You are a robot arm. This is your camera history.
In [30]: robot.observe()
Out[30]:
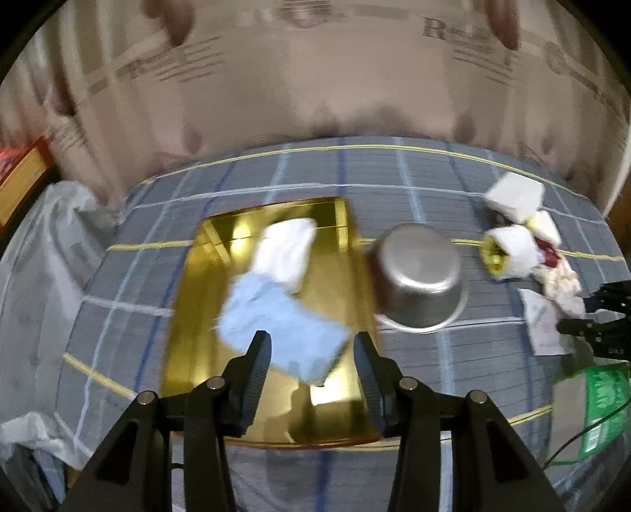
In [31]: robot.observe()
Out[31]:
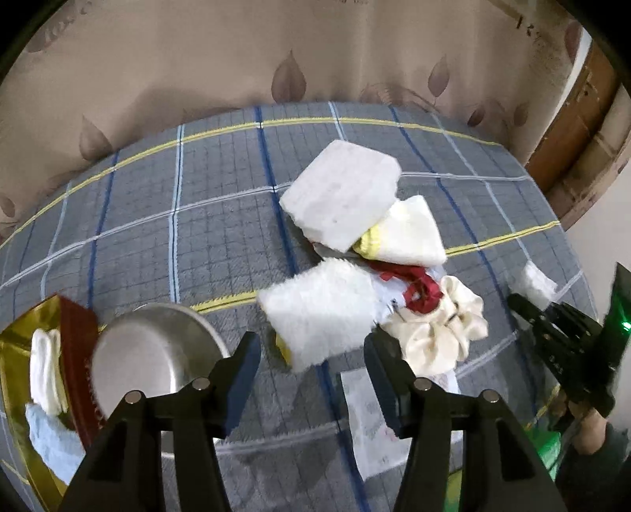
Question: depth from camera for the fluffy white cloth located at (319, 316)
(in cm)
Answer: 13.4 cm

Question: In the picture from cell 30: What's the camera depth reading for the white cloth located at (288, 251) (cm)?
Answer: 23.9 cm

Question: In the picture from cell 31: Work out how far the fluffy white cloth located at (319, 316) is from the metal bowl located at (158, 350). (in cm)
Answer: 10.1 cm

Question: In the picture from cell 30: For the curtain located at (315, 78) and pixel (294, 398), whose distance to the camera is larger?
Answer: the curtain located at (315, 78)

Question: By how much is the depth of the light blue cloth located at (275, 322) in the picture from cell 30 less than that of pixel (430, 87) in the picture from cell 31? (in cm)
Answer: 9.8 cm

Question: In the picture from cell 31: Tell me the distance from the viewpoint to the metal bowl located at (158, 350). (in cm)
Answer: 12.0 cm

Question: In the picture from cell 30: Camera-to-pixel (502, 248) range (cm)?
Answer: 20.5 cm

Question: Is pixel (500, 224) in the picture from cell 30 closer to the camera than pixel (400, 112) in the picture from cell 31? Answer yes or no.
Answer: yes

